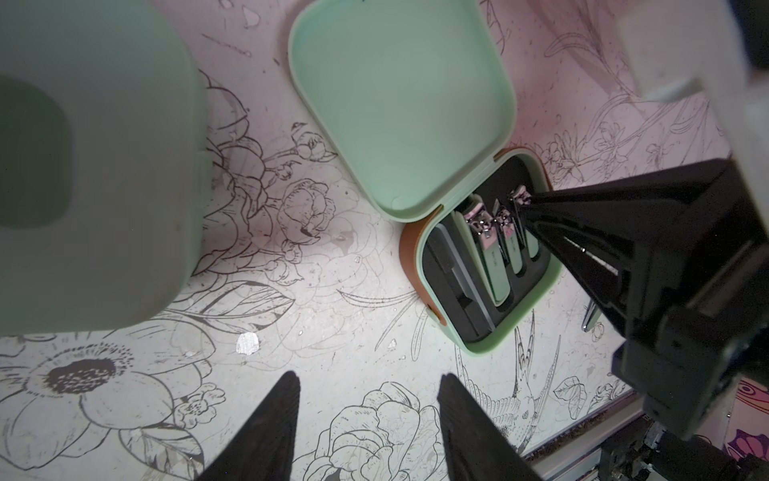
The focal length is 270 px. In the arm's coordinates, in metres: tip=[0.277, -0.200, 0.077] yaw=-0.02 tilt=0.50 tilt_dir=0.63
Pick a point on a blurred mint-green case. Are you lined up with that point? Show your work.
Blurred mint-green case: pixel (92, 166)
Going straight down, the gripper lands at: (325, 310)
Gap right in the picture: about -0.080 m
Gap up in the picture: about 0.071 m
Picture right, in the arm's axes = (cos(yaw), sin(yaw)) = (cos(-0.02), sin(-0.02)) = (1.000, -0.020)
Picture up, in the arm's axes = (-sin(yaw), cos(yaw)) = (0.020, 1.000)
Move = gap right * picture right + gap up * picture up = -0.080 * (1.000, -0.020) + 0.071 * (0.020, 1.000) = (-0.079, 0.073) m
Target = tip + move = (0.277, -0.200) + (-0.079, 0.073) = (0.198, -0.127) m
Length of the move = sqrt((-0.079)^2 + 0.073^2) = 0.108 m
Lined up (within 0.02 m)? 0.108 >= 0.02, so no
